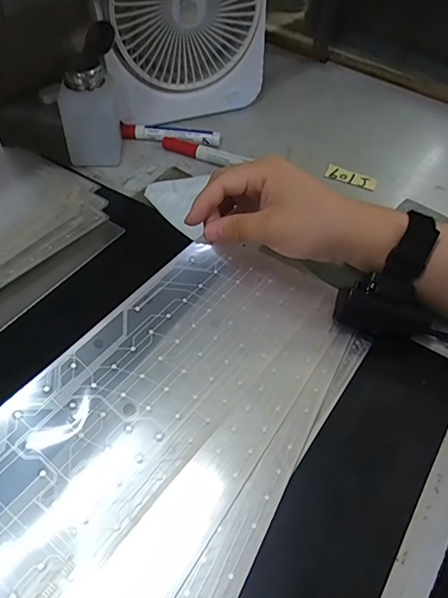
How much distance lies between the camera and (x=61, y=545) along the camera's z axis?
10.48 inches

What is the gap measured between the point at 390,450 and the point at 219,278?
0.593ft

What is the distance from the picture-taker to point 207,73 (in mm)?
548

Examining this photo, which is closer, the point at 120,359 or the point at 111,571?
the point at 111,571

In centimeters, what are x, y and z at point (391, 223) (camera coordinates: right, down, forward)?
(12.8, -5.8, 35.4)

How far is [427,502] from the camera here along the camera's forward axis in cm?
30.2

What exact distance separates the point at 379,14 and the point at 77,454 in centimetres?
70.1

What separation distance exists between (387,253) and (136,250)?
0.334 m

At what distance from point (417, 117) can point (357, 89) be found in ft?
0.322

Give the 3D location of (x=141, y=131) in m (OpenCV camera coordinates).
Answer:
(-0.096, -0.195, 0.541)

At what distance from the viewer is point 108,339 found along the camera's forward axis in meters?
0.331

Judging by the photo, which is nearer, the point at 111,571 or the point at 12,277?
the point at 111,571

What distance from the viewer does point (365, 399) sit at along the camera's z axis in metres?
0.347

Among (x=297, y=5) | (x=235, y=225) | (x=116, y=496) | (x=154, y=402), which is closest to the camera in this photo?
(x=116, y=496)

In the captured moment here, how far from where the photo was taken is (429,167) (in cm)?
54.0

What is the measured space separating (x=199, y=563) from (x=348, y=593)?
87mm

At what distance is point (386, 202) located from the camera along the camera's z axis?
0.512m

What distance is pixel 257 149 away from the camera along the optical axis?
0.561m

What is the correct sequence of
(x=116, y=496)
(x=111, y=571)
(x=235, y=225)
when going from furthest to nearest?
(x=235, y=225) → (x=116, y=496) → (x=111, y=571)

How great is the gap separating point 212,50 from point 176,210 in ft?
0.705

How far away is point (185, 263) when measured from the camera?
37.1cm

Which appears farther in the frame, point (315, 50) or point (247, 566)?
point (315, 50)

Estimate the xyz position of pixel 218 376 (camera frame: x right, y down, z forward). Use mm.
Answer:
(-4, 57, 342)
